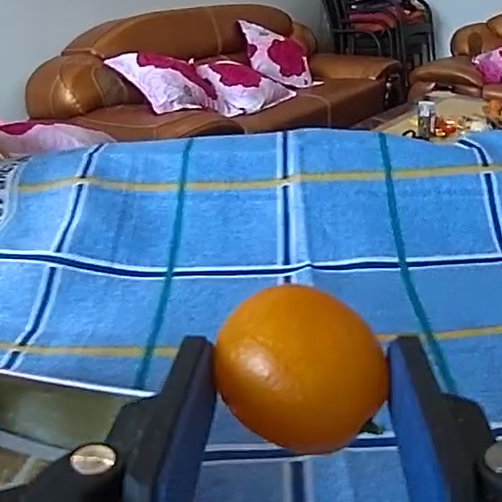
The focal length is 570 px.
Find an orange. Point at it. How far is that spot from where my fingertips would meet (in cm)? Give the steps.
Where the fingertips would meet: pixel (299, 356), depth ≈ 13.1 cm
Orange: pixel (298, 362), depth ≈ 10.9 cm
Forward = object depth - fingertip depth = 10.9 - 13.1 = -2.2 cm
Right of the fingertips ≈ 0.0 cm
Down from the fingertips ≈ -0.4 cm
Total distance = √(forward² + right² + down²) = √((-2.2)² + 0.0² + (-0.4)²) = 2.2 cm
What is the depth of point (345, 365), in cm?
11.1
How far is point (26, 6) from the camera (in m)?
2.268
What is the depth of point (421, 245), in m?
0.387
